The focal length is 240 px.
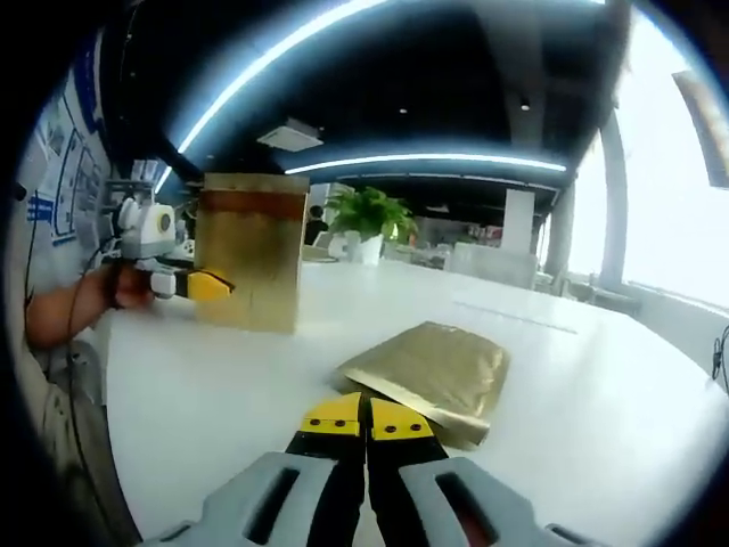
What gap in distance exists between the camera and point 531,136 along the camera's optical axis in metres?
2.480

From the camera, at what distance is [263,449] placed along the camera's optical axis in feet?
0.321

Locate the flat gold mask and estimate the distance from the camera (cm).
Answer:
[431,367], 18.8 cm

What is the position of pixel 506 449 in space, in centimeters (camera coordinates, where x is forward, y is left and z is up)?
(11.0, -8.4, -10.8)

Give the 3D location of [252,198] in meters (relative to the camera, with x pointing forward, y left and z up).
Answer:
(0.211, 0.123, 0.082)

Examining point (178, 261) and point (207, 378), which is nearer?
point (207, 378)

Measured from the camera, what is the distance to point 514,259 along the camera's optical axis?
3.452 feet

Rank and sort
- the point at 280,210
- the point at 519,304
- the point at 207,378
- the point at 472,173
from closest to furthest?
the point at 207,378 < the point at 280,210 < the point at 519,304 < the point at 472,173

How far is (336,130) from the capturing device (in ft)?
11.249

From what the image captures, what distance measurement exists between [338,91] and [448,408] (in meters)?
3.438

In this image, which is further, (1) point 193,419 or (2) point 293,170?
(2) point 293,170

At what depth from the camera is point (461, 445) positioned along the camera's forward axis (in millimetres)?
119

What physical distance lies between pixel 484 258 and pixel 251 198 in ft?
3.772

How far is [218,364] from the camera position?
0.543 ft

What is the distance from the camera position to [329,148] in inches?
160.92

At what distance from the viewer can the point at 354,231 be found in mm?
933

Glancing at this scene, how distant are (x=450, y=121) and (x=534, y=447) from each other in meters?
3.688

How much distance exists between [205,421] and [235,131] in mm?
4898
